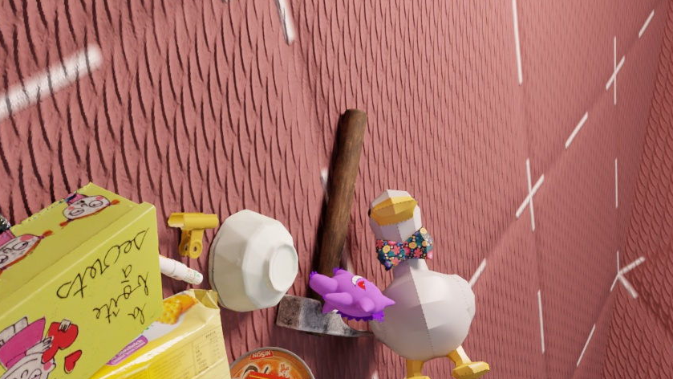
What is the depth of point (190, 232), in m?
0.734
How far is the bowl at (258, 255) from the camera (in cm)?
82.3
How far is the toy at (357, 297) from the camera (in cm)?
89.0
